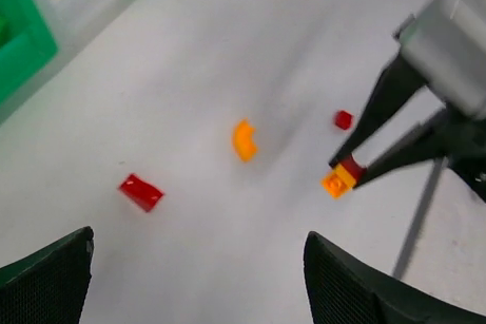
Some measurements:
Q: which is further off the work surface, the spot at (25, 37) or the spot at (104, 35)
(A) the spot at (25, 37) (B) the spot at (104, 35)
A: (A) the spot at (25, 37)
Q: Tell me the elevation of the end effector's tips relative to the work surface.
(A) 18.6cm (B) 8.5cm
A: (A) 18.6cm
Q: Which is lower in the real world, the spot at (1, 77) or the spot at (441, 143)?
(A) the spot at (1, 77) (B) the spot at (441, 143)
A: (A) the spot at (1, 77)
